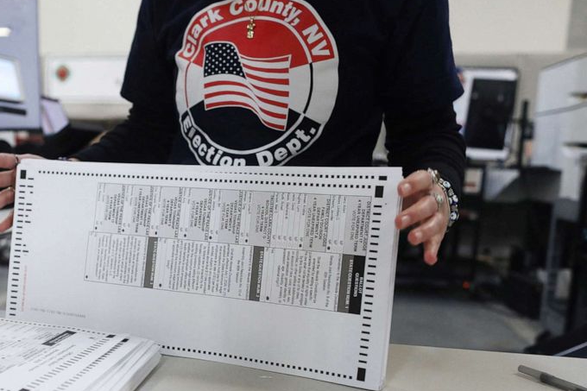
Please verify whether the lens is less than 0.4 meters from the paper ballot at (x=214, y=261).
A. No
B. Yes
A

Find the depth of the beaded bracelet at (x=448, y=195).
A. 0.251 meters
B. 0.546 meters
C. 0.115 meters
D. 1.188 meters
B

